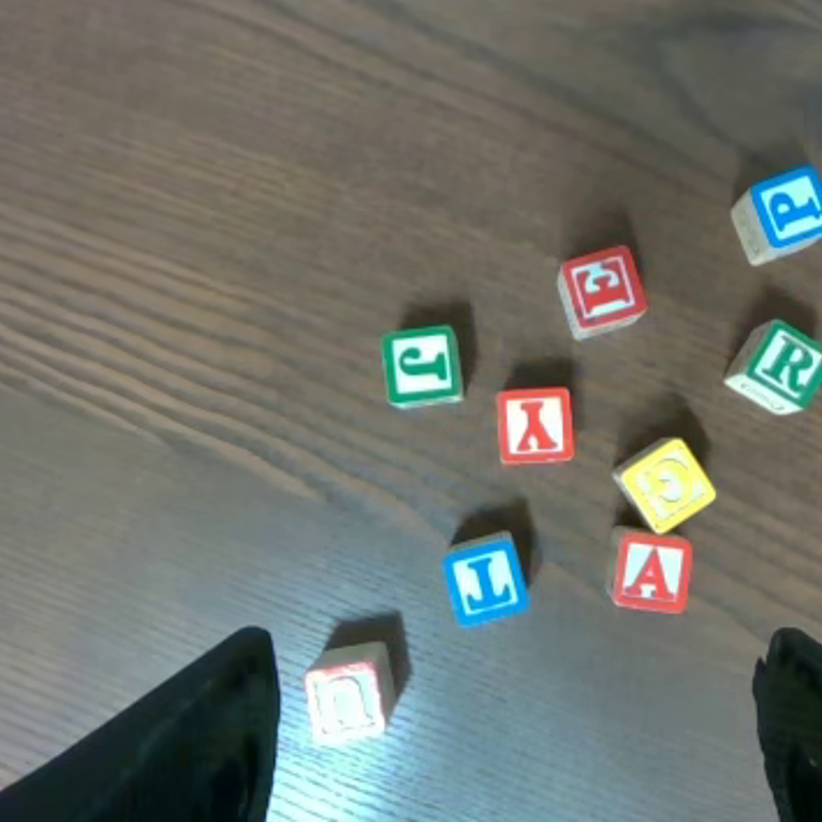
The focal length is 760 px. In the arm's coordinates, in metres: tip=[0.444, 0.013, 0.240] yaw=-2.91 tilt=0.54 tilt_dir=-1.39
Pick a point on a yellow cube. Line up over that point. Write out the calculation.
Yellow cube: at (663, 482)
Where the gripper would land: (493, 523)
Gap right in the image ≈ 0.071 m
Gap up in the image ≈ 0.020 m
Image right, in the arm's axes = (cos(yaw), sin(yaw)) = (cos(-2.91), sin(-2.91)) = (-0.973, -0.230)
Image up, in the arm's axes = (-sin(yaw), cos(yaw)) = (0.230, -0.973)
Move = gap right × image right + gap up × image up = 0.071 × (-0.973, -0.230) + 0.020 × (0.230, -0.973) = (-0.064, -0.036) m
New position = tip + move = (0.444, 0.013) + (-0.064, -0.036) = (0.380, -0.023) m
Length of the move = √((-0.064)² + (-0.036)²) = 0.073 m
Already lined up (within 0.02 m)? 0.073 ≥ 0.02, so no
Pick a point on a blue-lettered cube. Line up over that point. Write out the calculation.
Blue-lettered cube: at (485, 566)
Where the gripper would land: (493, 523)
Gap right in the image ≈ -0.003 m
Gap up in the image ≈ -0.015 m
Image right, in the arm's axes = (cos(yaw), sin(yaw)) = (cos(-2.91), sin(-2.91)) = (-0.973, -0.230)
Image up, in the arm's axes = (-sin(yaw), cos(yaw)) = (0.230, -0.973)
Move = gap right × image right + gap up × image up = -0.003 × (-0.973, -0.230) + (-0.015) × (0.230, -0.973) = (-0.001, 0.015) m
New position = tip + move = (0.444, 0.013) + (-0.001, 0.015) = (0.443, 0.028) m
Length of the move = √((-0.001)² + 0.015²) = 0.015 m
Already lined up (within 0.02 m)? 0.015 < 0.02, so yes
